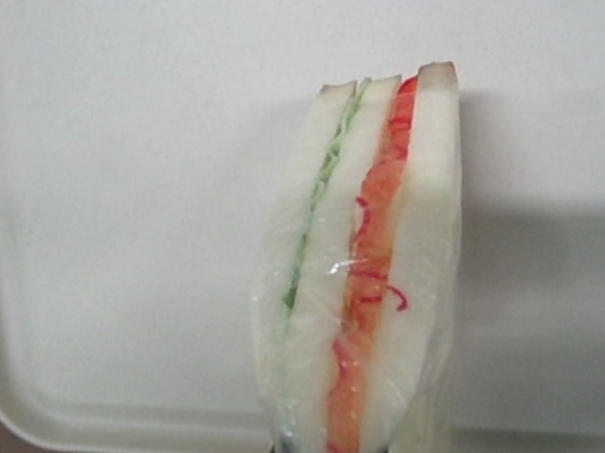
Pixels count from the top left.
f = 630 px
[request] Depth reading at the sandwich seen at <360, 291>? Tell me briefly.
[reply] Close to 14.0 cm.
[request] Depth reading at the spot at <548, 336>? Tell me briefly.
[reply] Close to 24.6 cm.
[request] Depth reading at the spot at <407, 273>? Tell me briefly.
[reply] Close to 14.2 cm.
